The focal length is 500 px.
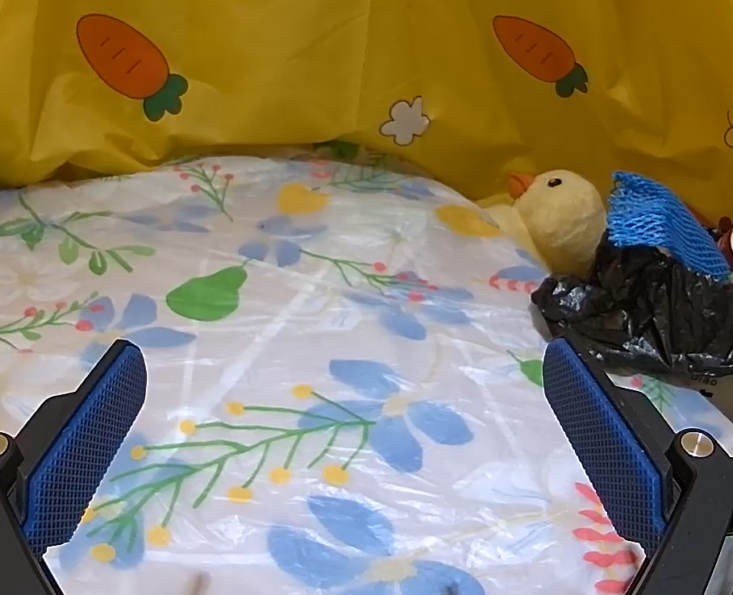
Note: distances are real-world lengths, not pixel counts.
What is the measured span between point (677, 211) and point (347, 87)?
0.38 meters

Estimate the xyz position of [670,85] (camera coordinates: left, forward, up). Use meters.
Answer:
(-0.410, 0.515, 0.259)

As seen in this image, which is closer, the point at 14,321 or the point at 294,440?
the point at 294,440

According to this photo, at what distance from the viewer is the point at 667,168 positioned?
1.901 feet

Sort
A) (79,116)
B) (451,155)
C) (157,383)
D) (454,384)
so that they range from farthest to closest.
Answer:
(451,155) > (79,116) > (454,384) > (157,383)

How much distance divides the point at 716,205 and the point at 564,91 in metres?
0.28

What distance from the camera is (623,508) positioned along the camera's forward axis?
73mm

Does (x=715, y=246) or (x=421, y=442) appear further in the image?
(x=715, y=246)

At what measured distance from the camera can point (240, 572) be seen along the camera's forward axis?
19.4cm

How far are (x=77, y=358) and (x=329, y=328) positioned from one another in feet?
0.61

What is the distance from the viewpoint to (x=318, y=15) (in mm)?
455

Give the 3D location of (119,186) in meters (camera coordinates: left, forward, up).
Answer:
(0.279, 0.496, 0.117)

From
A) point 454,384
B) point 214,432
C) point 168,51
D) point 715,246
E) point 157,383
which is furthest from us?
point 168,51

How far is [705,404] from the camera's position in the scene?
0.31 m

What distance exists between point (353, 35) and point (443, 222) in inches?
8.95

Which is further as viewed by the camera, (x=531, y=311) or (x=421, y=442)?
(x=531, y=311)

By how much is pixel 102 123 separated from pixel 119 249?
7.40 inches

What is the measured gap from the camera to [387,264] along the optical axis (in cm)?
45.8

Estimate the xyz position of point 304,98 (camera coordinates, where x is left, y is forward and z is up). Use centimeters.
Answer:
(7.0, 52.2, 22.4)

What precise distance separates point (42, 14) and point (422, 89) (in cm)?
45.2

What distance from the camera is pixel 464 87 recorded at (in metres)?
0.61

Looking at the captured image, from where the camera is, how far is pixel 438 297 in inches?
16.60

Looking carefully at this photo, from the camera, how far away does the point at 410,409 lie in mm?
306
